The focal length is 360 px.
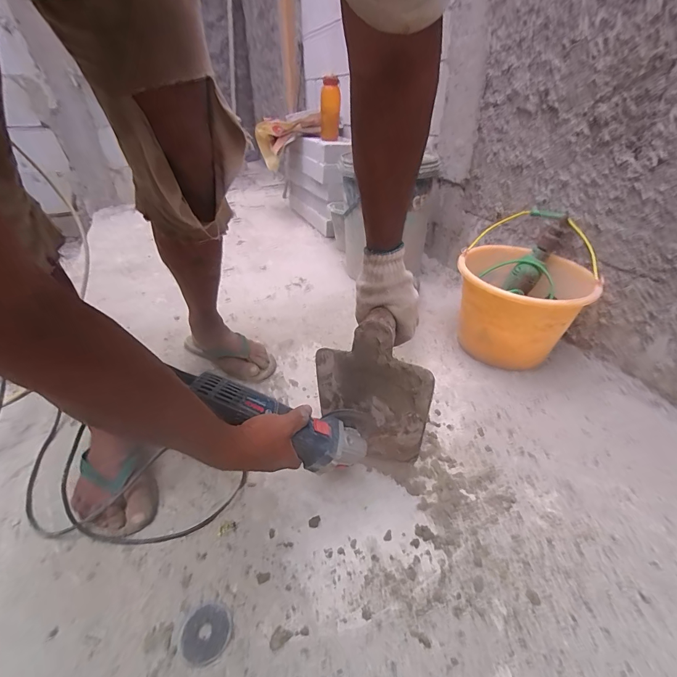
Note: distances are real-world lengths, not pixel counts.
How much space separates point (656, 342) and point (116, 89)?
100.8 cm

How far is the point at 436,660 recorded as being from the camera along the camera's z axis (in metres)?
0.407

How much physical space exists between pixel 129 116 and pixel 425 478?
2.270ft

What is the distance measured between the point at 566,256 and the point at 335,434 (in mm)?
701

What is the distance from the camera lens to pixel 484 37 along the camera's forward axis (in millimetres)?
944

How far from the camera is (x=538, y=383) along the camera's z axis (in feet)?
2.593

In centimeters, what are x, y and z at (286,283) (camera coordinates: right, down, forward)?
(-17.6, -18.4, 121.7)

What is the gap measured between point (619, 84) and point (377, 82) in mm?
632

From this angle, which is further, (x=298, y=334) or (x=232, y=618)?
(x=298, y=334)

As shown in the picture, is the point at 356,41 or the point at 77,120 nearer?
the point at 356,41

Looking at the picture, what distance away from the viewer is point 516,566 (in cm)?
47.9

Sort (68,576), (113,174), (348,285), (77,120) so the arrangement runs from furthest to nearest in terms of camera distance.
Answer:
1. (113,174)
2. (77,120)
3. (348,285)
4. (68,576)

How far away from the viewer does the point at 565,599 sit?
446 mm

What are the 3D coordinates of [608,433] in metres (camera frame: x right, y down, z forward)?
(0.496, 0.174, 0.663)

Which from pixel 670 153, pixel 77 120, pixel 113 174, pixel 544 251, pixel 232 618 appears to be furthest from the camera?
pixel 113 174

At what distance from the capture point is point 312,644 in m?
0.420

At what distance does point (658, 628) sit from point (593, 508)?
0.147m

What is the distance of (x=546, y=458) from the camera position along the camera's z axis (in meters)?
0.613

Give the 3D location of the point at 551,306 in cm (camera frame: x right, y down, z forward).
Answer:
(40.8, -6.1, 69.0)

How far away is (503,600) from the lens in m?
0.450

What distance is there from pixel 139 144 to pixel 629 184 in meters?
0.867

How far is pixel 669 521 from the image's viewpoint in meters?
0.526

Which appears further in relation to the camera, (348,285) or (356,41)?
(348,285)
